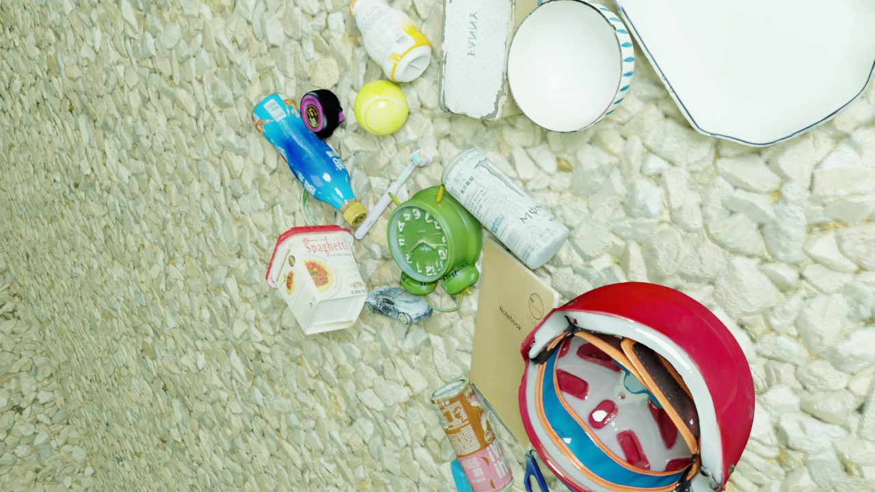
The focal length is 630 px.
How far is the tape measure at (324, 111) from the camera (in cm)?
84.1
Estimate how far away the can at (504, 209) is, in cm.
68.4
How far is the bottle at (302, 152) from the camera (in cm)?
86.4
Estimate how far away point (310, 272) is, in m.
0.81
